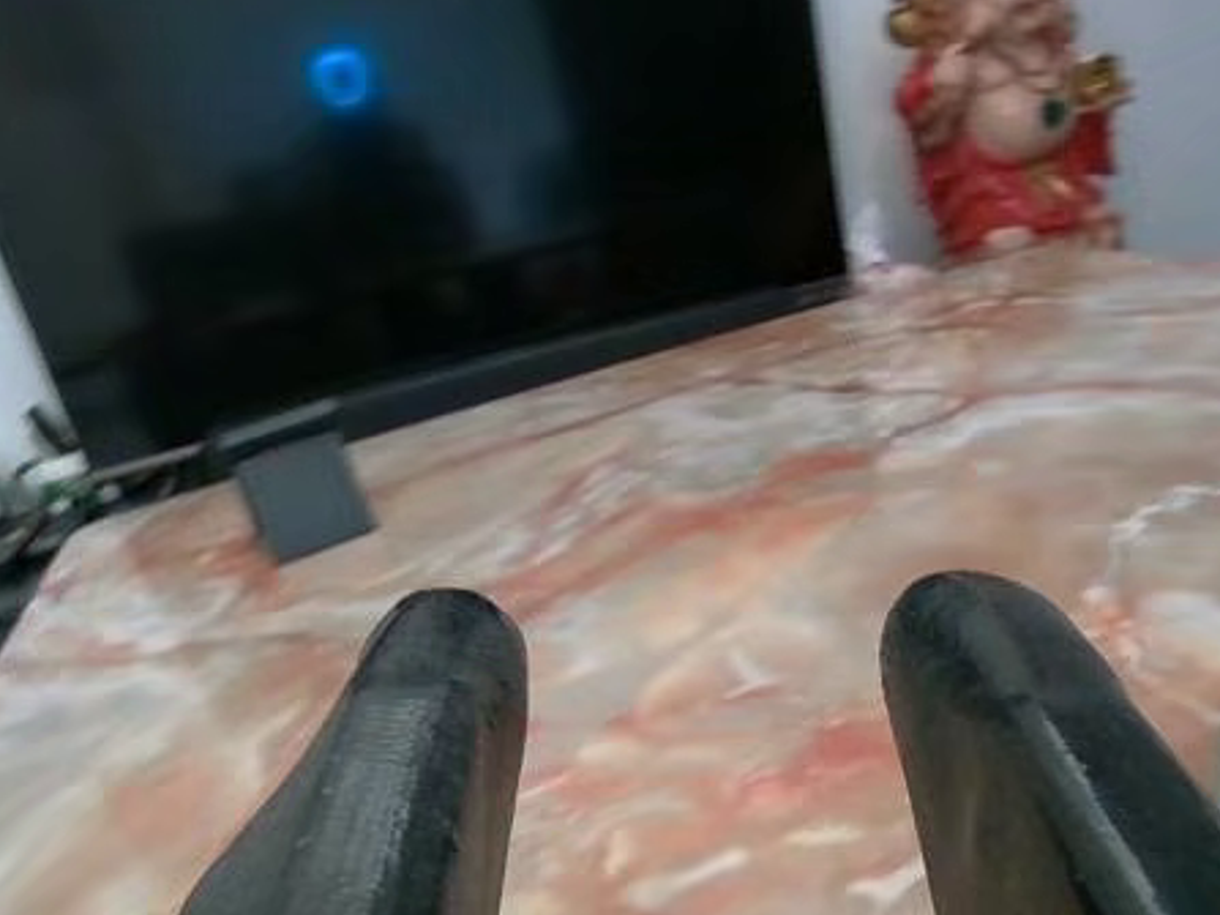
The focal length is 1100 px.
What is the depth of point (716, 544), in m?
0.53
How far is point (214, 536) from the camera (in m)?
0.73
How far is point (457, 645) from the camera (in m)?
0.09
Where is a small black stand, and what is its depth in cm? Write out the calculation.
Location: (285, 457)
Edges: (270, 418), (314, 553)
Span in the image = sqrt((314 - 270)^2 + (553 - 418)^2) = 142 px
True span: about 8.4 cm
Depth = focal length * true span / span in the image = 1100 * 8.4 / 142 = 65.1 cm
